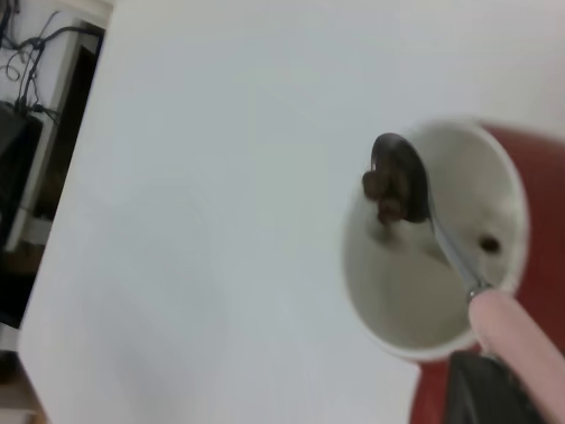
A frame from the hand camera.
Tell me if the spot at pixel [401, 169] is farther away than the spot at pixel [307, 399].
no
How much distance separates the camera from the spot at pixel [235, 249] (centimeters)?
46.8 cm from the camera.
In terms of distance to the camera, which is greater: the spot at pixel [456, 67] or the spot at pixel [38, 237]?
The spot at pixel [38, 237] is further.
